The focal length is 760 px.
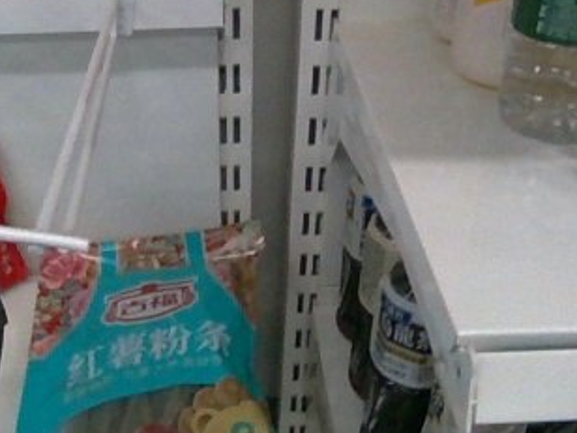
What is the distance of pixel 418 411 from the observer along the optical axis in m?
0.556

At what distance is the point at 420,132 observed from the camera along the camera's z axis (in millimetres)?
448

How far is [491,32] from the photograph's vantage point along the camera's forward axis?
476mm

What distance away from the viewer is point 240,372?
543 mm

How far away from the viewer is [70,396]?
0.538 m

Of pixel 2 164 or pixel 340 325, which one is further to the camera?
pixel 340 325

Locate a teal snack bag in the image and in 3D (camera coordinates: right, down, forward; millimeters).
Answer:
(158,426), at (-84, 135, 497)

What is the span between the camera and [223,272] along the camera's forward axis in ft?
2.095

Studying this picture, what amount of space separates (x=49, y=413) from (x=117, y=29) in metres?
0.276

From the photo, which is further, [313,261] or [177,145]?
[313,261]

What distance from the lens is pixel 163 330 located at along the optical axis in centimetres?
57.0

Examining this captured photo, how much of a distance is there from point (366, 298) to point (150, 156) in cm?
21.3

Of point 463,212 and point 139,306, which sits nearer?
point 463,212

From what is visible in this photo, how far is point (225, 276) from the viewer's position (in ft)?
2.090

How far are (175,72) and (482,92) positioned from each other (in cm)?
24.1

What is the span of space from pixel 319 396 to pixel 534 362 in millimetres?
425

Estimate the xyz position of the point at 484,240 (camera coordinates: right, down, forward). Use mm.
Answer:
(91, 11, 365)

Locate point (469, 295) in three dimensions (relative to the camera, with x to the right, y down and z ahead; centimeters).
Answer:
(7.6, 3.3, 33.2)
